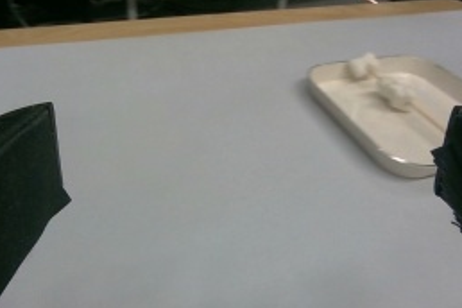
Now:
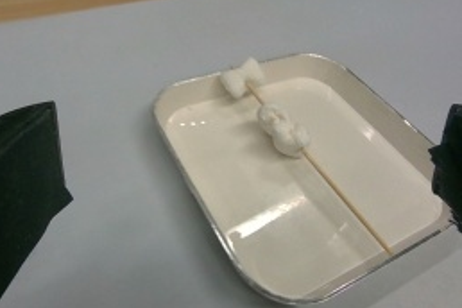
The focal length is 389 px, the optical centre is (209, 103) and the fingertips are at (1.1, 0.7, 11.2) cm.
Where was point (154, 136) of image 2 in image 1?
[307, 96]
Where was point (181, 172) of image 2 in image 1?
[333, 112]
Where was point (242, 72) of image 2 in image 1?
[364, 60]
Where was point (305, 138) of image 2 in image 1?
[413, 94]
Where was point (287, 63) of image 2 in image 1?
[392, 61]
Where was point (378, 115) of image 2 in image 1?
out of view
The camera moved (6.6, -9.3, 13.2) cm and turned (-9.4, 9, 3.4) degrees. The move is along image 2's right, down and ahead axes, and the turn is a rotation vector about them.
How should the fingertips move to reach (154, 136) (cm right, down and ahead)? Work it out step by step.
Match in image 1: (307, 96)
Lens distortion: small
With the camera's turn undone = (307, 96) rotated by (9.4, -9, -3.4) degrees = (243, 28)
Shift in y = 28 - 136 = -108 px
Pixels from centre = 28 - 103 = -75 px
Depth = (focal length × move down - pixels from centre × move ahead) / shift = (389 × (-9.3) - (-75) × 13.2) / (-108) = (-3617.7 - (-990)) / (-108) = -2627.7 / (-108) = 24.3 cm
Right of the camera = (x - centre x) × depth / focal length = (154 - 209) × 24.3 / 389 = -3.4 cm
Down from the camera = (y - centre y) × depth / focal length = (136 - 103) × 24.3 / 389 = 2.1 cm
From the fingertips = (right, down, depth) - fingertips = (-3.4, 2.1, 24.3) - (1.1, 0.7, 11.2) = (-4.5, 1.4, 13.1) cm
Is that point where the fingertips would close? no
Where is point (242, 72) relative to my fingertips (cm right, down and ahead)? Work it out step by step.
Match in image 1: (364, 60)
Lens distortion: small
With the camera's turn undone = (364, 60) rotated by (9.4, -9, -3.4) degrees = (296, -10)
Shift in y = -10 - 72 = -82 px
Pixels from centre = -10 - 103 = -113 px
Depth = (focal length × move down - pixels from centre × move ahead) / shift = (389 × (-9.3) - (-113) × 13.2) / (-82) = (-3617.7 - (-1491.6)) / (-82) = -2126.1 / (-82) = 25.9 cm
Right of the camera = (x - centre x) × depth / focal length = (242 - 209) × 25.9 / 389 = 2.2 cm
Down from the camera = (y - centre y) × depth / focal length = (72 - 103) × 25.9 / 389 = -2.1 cm
From the fingertips = (right, down, depth) - fingertips = (2.2, -2.1, 25.9) - (1.1, 0.7, 11.2) = (1.1, -2.8, 14.7) cm
Is that point where the fingertips would close? no
